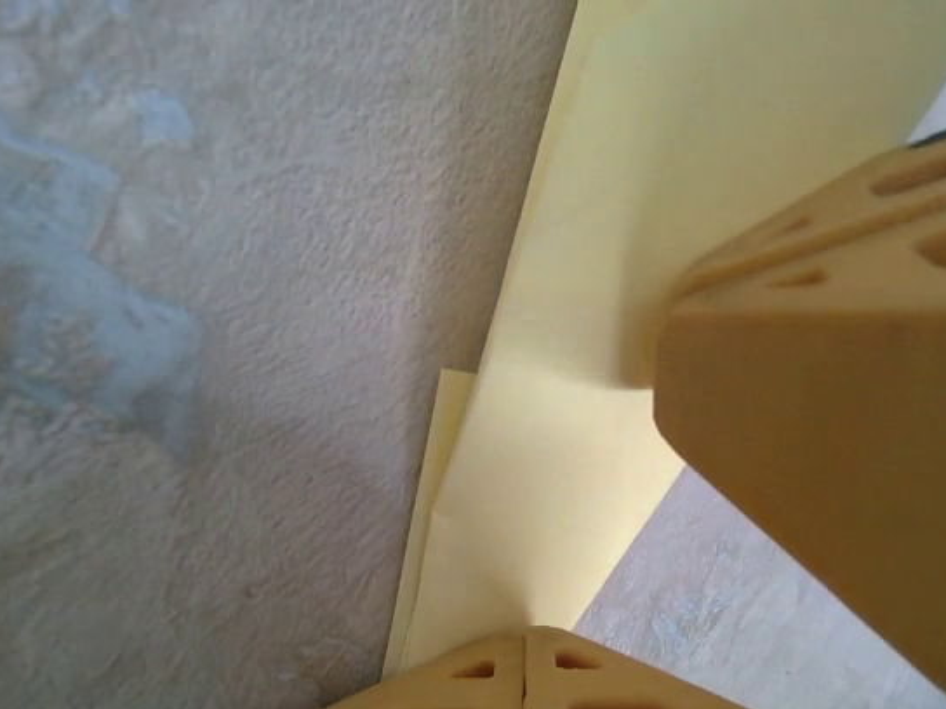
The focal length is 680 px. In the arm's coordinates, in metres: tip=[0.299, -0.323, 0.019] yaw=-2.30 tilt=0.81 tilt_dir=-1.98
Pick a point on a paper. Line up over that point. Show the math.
Paper: pixel (559, 504)
Going straight down, the gripper lands at: (510, 653)
Offset right in the picture ≈ 0.004 m
Offset up in the picture ≈ 0.022 m
Picture right, in the arm's axes = (cos(yaw), sin(yaw)) = (cos(-2.30), sin(-2.30)) = (-0.666, -0.746)
Picture up, in the arm's axes = (-sin(yaw), cos(yaw)) = (0.746, -0.666)
Move = offset right × picture right + offset up × picture up = 0.004 × (-0.666, -0.746) + 0.022 × (0.746, -0.666) = (0.014, -0.018) m
Target = tip + move = (0.299, -0.323) + (0.014, -0.018) = (0.313, -0.341) m
Length of the move = √(0.014² + (-0.018)²) = 0.023 m
Lined up already (within 0.02 m)? 0.023 ≥ 0.02, so no
